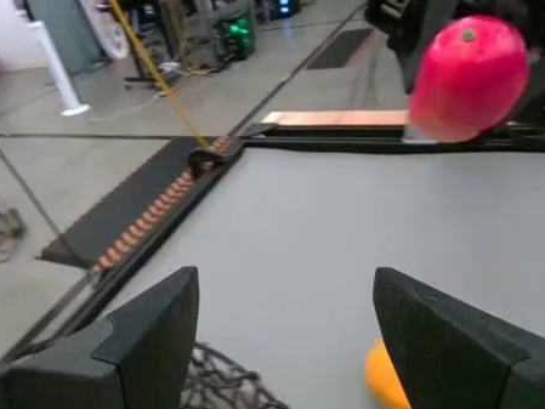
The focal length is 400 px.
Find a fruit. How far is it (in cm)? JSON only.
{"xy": [473, 68], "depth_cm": 21.7}
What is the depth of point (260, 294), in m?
0.435
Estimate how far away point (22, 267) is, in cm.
209.0
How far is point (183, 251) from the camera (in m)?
0.522
